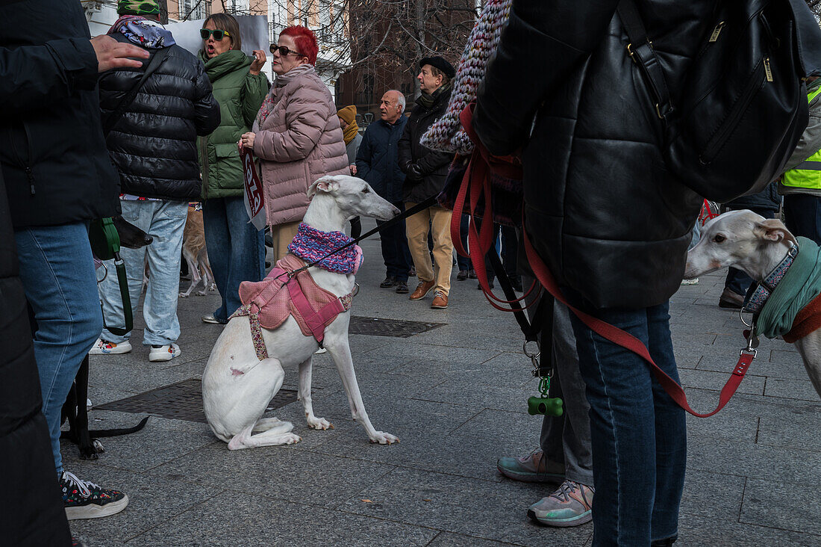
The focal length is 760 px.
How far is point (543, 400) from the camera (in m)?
2.734
